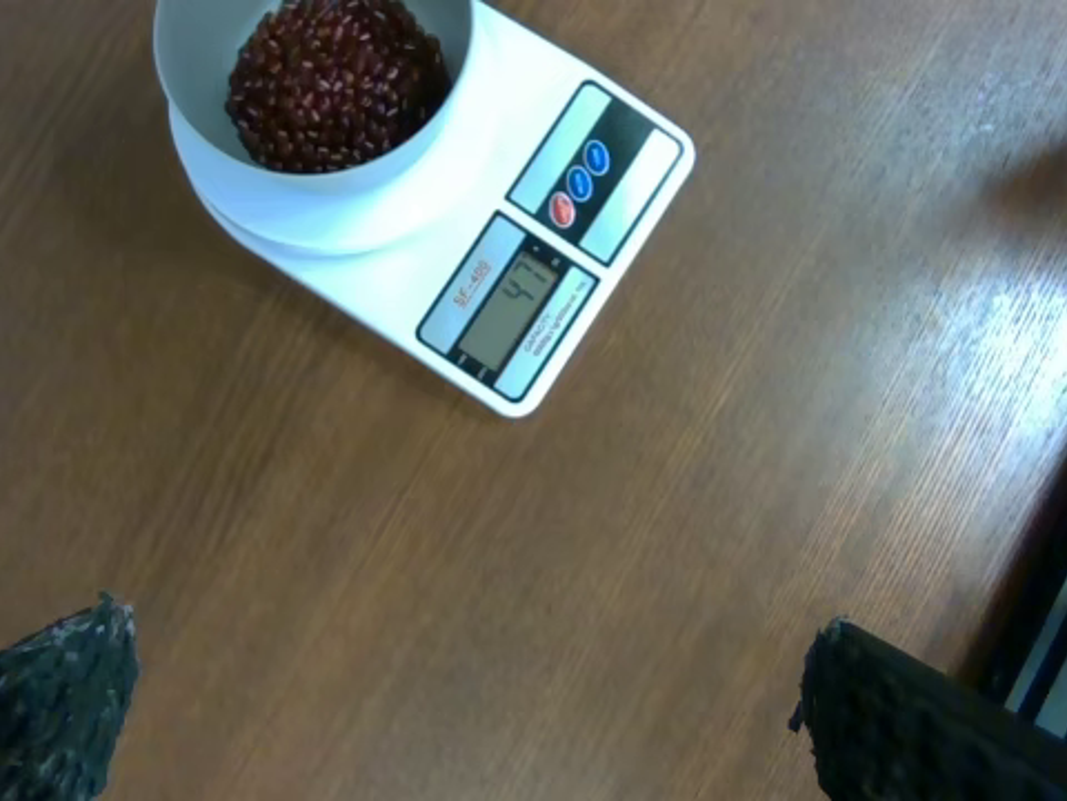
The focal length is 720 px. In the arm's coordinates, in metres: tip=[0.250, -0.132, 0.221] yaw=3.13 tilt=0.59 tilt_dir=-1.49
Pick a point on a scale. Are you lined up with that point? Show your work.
Scale: pixel (472, 256)
Spot straight below the gripper: (512, 542)
Offset right in the picture ≈ -0.017 m
Offset up in the picture ≈ 0.125 m
Picture right, in the arm's axes = (cos(yaw), sin(yaw)) = (cos(3.13), sin(3.13)) = (-1.000, 0.012)
Picture up, in the arm's axes = (-sin(yaw), cos(yaw)) = (-0.012, -1.000)
Move = offset right × picture right + offset up × picture up = -0.017 × (-1.000, 0.012) + 0.125 × (-0.012, -1.000) = (0.016, -0.125) m
Goal = tip + move = (0.250, -0.132) + (0.016, -0.125) = (0.266, -0.257) m
Length of the move = √(0.016² + (-0.125)²) = 0.126 m
Lined up (within 0.02 m)? 0.126 ≥ 0.02, so no
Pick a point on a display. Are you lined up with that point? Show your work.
Display: pixel (503, 321)
Spot straight below the gripper: (512, 542)
Offset right in the picture ≈ -0.004 m
Offset up in the picture ≈ 0.096 m
Picture right, in the arm's axes = (cos(yaw), sin(yaw)) = (cos(3.13), sin(3.13)) = (-1.000, 0.012)
Picture up, in the arm's axes = (-sin(yaw), cos(yaw)) = (-0.012, -1.000)
Move = offset right × picture right + offset up × picture up = -0.004 × (-1.000, 0.012) + 0.096 × (-0.012, -1.000) = (0.003, -0.096) m
Goal = tip + move = (0.250, -0.132) + (0.003, -0.096) = (0.253, -0.228) m
Length of the move = √(0.003² + (-0.096)²) = 0.096 m
Lined up (within 0.02 m)? 0.096 ≥ 0.02, so no
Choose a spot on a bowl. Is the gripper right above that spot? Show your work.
Bowl: pixel (196, 56)
Spot straight below the gripper: (512, 542)
Offset right in the picture ≈ -0.123 m
Offset up in the picture ≈ 0.192 m
Picture right, in the arm's axes = (cos(yaw), sin(yaw)) = (cos(3.13), sin(3.13)) = (-1.000, 0.012)
Picture up, in the arm's axes = (-sin(yaw), cos(yaw)) = (-0.012, -1.000)
Move = offset right × picture right + offset up × picture up = -0.123 × (-1.000, 0.012) + 0.192 × (-0.012, -1.000) = (0.121, -0.193) m
Goal = tip + move = (0.250, -0.132) + (0.121, -0.193) = (0.371, -0.325) m
Length of the move = √(0.121² + (-0.193)²) = 0.228 m
Lined up (within 0.02 m)? 0.228 ≥ 0.02, so no
